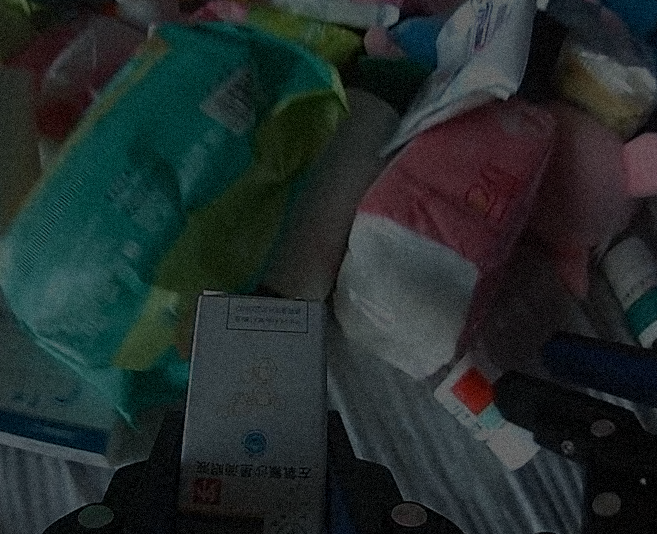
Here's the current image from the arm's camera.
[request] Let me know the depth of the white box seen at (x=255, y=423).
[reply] About 10.0 cm.
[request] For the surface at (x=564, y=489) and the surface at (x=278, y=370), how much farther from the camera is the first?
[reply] About 14.7 cm.
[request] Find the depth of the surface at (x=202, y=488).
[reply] I'd estimate 9.0 cm.
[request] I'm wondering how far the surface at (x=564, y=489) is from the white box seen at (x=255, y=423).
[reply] It comes to 25.2 cm.
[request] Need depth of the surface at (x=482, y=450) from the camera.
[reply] 26.3 cm.
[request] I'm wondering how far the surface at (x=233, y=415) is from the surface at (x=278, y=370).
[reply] 1.5 cm
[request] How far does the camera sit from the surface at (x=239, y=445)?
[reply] It's about 9.6 cm away.
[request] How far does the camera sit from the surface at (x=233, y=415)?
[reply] The camera is 10.0 cm from the surface at (x=233, y=415).
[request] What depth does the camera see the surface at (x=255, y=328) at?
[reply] Close to 11.1 cm.
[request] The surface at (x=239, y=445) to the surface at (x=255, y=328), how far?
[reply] Roughly 2.8 cm.
